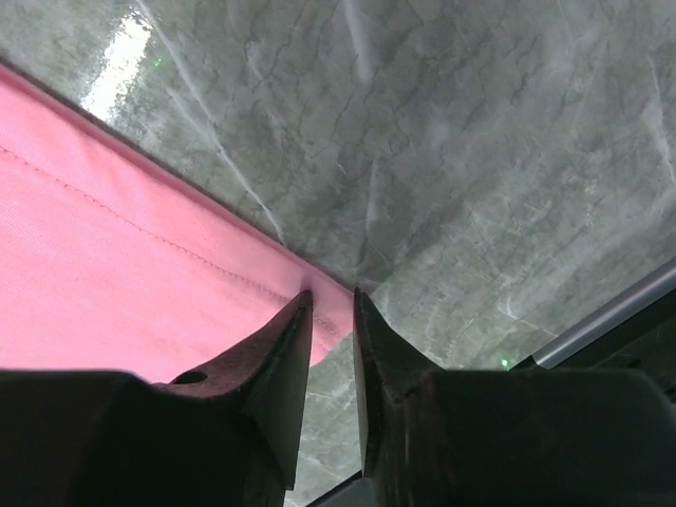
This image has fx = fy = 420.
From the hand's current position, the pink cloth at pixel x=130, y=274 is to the left.
